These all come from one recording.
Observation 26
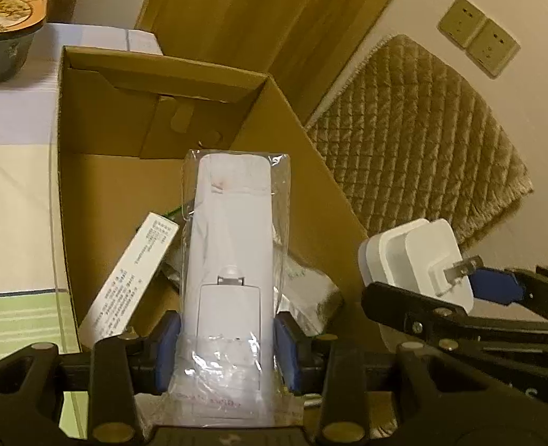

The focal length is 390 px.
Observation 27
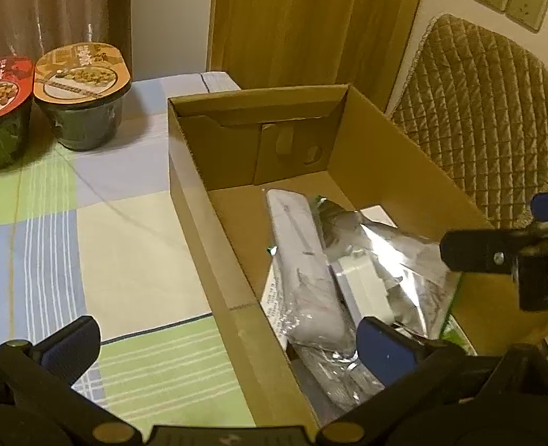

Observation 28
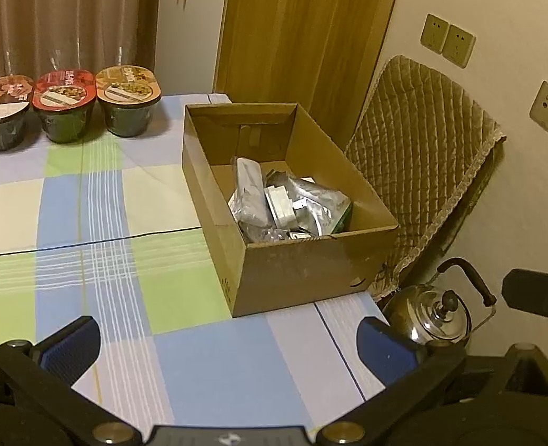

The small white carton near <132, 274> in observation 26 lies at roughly 0.245 m from the camera.
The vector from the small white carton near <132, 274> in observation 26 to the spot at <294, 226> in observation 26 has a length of 0.168 m.
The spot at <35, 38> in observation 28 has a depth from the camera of 1.318 m.
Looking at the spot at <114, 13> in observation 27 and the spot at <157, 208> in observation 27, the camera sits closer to the spot at <157, 208> in observation 27.
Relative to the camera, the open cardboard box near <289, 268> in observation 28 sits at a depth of 0.456 m.
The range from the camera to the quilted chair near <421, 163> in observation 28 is 0.937 m.
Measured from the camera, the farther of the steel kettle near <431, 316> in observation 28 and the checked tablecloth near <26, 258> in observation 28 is the steel kettle.
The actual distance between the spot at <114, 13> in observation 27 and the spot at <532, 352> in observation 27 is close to 1.515 m.
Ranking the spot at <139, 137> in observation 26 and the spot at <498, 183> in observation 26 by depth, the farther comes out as the spot at <498, 183> in observation 26.
